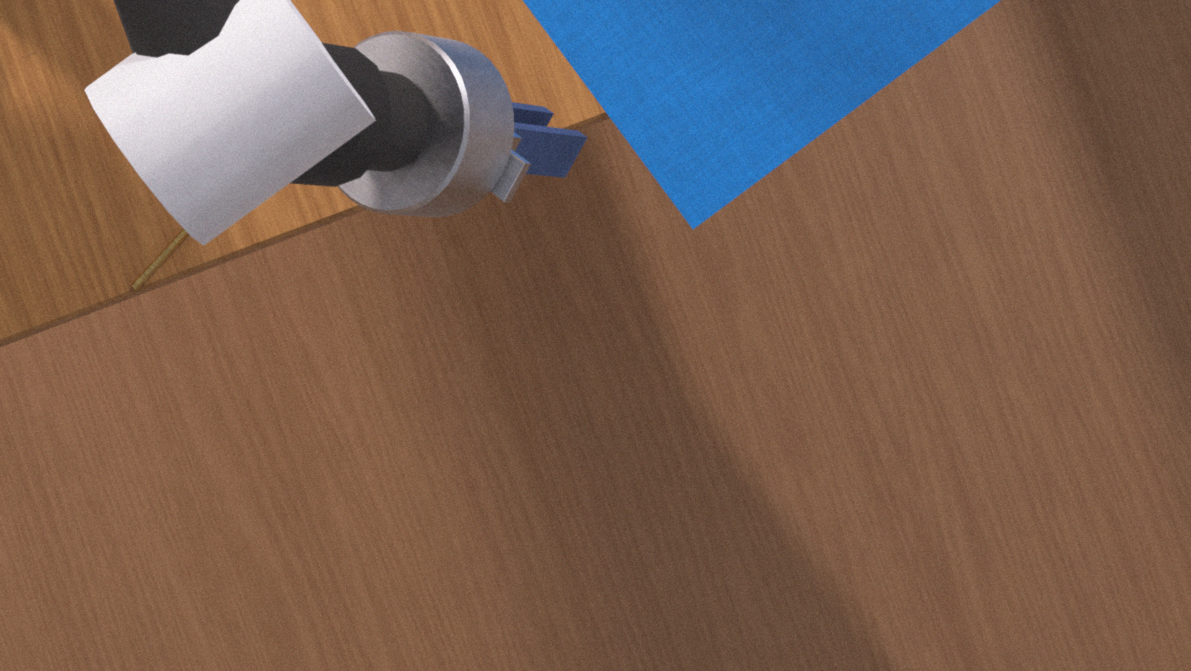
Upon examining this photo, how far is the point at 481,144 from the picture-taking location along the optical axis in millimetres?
1094

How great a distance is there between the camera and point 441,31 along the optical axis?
4.421 ft

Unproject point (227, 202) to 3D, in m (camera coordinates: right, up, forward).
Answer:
(-0.146, 0.053, 0.982)

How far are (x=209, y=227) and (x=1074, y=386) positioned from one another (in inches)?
48.43

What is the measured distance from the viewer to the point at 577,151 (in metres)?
1.22

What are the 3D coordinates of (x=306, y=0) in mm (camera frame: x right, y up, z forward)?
(-157, 182, 1347)

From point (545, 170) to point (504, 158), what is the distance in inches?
3.67

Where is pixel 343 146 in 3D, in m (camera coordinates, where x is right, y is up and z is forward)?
(-0.104, 0.078, 1.026)

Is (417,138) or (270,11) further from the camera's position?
(417,138)

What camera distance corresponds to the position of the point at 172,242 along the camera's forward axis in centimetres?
134.4

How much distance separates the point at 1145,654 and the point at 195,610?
2.626 ft

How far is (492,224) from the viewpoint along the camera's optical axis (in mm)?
2083

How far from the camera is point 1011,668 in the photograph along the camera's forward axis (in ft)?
6.84

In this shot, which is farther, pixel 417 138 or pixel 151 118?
pixel 417 138

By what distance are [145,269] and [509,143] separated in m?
0.31

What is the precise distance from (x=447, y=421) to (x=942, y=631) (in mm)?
453

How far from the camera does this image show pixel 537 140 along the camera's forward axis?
1.18 meters

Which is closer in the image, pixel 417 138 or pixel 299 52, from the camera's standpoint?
pixel 299 52

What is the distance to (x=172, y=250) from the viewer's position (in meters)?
1.34

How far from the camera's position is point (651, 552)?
2.08m

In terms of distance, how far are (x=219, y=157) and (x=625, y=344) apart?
3.710 feet
